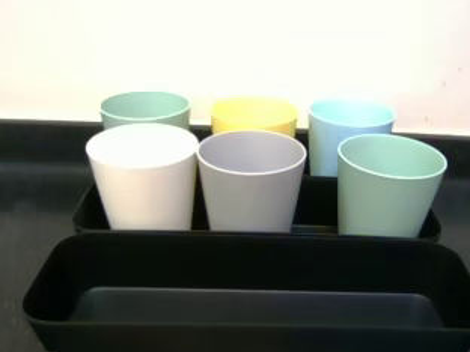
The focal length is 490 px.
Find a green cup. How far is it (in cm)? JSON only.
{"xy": [371, 182], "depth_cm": 33.8}
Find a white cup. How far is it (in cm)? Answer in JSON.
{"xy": [140, 152], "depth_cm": 37.1}
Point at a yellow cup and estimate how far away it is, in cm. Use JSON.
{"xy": [256, 107], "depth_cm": 46.7}
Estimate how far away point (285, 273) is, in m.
0.351
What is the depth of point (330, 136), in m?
0.418
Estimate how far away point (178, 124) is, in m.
0.417
